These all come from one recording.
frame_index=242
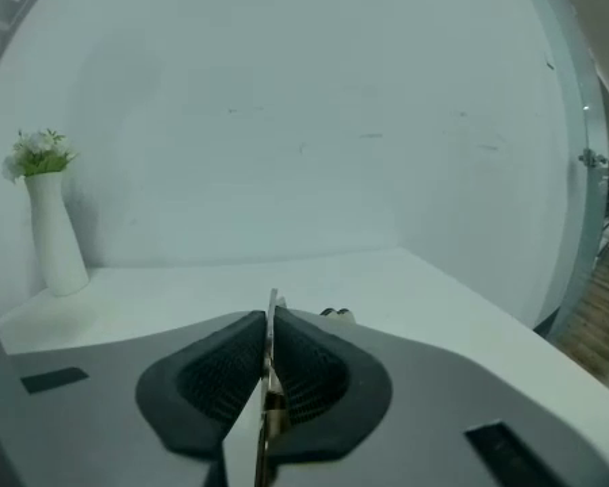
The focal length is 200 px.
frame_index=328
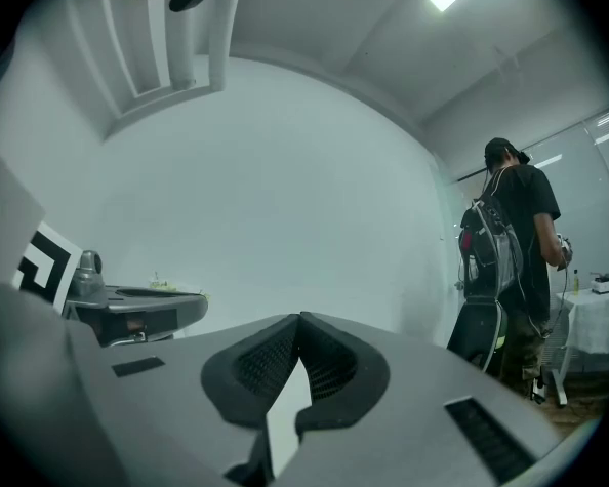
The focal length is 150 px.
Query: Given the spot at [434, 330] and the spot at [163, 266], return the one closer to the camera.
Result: spot at [163, 266]
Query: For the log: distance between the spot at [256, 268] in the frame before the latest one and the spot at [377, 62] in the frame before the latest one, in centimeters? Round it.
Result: 51
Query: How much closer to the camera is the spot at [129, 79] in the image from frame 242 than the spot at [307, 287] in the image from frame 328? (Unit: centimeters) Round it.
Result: 33
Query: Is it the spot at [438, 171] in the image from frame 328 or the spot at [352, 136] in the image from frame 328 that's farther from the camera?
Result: spot at [438, 171] in the image from frame 328
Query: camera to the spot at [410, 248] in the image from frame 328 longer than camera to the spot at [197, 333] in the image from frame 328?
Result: yes
